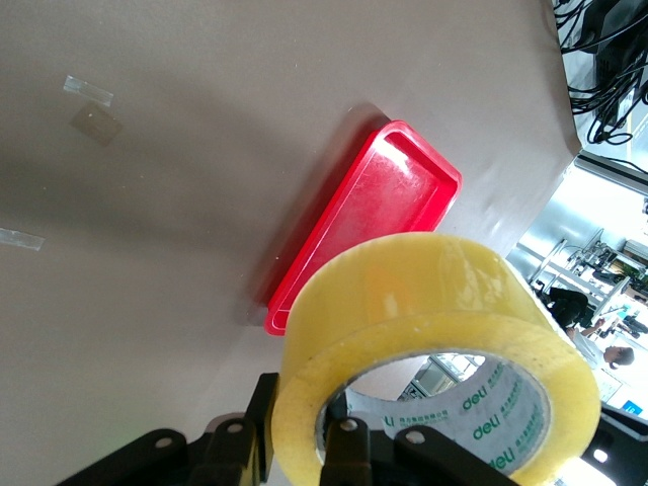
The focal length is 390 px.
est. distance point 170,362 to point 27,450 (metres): 0.168
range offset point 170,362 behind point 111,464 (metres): 0.406
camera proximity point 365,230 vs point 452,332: point 452,332
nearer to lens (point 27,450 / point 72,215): point 72,215
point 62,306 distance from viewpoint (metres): 0.370
